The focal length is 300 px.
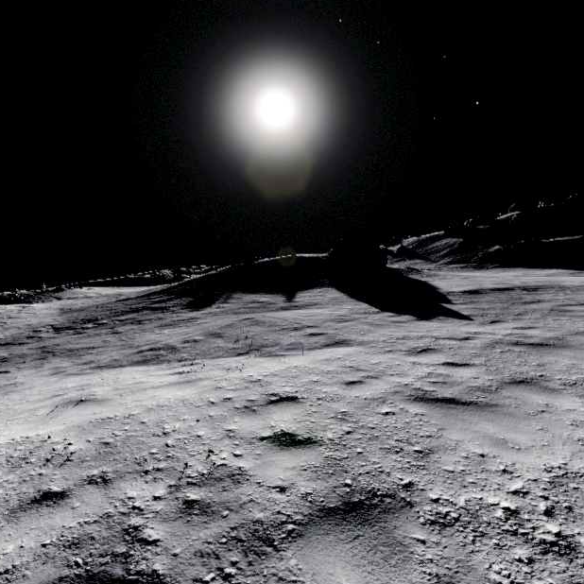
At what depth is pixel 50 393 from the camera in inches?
249

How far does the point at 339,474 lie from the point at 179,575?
154 cm

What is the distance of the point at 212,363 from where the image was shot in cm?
764

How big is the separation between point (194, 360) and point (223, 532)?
6.58 m

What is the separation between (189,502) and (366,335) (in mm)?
6849

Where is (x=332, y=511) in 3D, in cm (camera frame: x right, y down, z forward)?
(33, 183, 248)

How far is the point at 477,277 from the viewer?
24457 mm

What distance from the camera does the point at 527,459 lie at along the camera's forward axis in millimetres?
3067

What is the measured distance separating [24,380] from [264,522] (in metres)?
10.2

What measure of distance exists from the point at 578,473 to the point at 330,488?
235cm

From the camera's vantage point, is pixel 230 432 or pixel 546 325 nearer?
pixel 230 432

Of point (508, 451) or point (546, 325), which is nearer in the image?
point (508, 451)

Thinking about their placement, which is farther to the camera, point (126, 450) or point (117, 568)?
point (126, 450)

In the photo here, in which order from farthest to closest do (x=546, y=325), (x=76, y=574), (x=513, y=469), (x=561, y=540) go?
1. (x=546, y=325)
2. (x=513, y=469)
3. (x=561, y=540)
4. (x=76, y=574)

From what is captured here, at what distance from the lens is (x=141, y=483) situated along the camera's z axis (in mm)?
2846

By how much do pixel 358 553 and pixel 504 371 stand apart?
4.85m

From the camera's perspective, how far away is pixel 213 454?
10.7 feet

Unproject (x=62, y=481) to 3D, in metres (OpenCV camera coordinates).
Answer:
(-2.22, 1.84, 2.89)

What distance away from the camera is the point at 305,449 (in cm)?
332

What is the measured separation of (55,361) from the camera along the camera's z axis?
11.2m

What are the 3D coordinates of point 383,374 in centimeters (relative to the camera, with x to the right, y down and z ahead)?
(168, 153, 554)

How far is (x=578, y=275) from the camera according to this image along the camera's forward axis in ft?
115

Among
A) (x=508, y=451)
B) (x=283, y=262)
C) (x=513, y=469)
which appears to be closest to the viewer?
(x=513, y=469)
